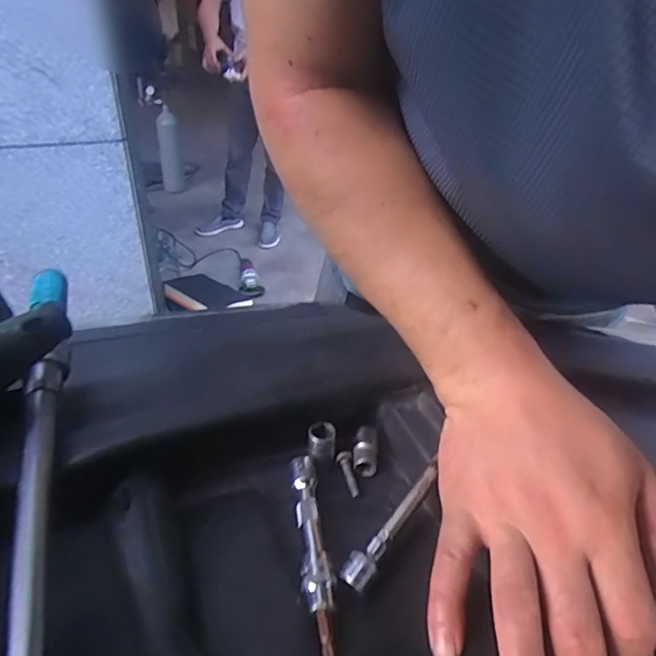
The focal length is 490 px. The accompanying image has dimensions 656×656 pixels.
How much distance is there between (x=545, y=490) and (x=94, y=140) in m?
1.436

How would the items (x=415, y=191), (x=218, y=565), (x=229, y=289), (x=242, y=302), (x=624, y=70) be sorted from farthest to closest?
(x=229, y=289) > (x=242, y=302) > (x=415, y=191) > (x=218, y=565) > (x=624, y=70)

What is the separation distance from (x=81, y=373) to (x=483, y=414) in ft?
0.885

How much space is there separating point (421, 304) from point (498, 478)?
0.099 metres

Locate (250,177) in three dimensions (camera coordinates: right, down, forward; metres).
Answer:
(-0.408, -0.788, 2.589)

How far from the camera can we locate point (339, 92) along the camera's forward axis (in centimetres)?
27.4

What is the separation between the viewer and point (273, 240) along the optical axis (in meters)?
2.558

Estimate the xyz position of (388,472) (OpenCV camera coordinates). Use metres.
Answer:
(0.038, 0.090, 0.309)

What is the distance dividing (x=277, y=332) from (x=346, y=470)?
0.149 metres

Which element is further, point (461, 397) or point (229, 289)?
point (229, 289)

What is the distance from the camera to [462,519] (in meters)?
0.238

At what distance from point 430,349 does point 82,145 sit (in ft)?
4.405

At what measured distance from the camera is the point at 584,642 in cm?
19.8

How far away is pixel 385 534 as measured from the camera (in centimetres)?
25.4

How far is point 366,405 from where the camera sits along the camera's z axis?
1.064ft

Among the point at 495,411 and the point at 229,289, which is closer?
the point at 495,411

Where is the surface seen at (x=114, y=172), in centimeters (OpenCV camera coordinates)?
(-58.9, -42.7, 135.6)

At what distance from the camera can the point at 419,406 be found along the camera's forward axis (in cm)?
31.9

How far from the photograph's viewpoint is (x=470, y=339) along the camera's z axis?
26.7cm

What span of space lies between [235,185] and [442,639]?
8.509 feet

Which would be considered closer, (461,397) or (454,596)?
(454,596)

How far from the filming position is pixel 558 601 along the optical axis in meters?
0.204

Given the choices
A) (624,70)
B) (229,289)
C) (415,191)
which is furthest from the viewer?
(229,289)
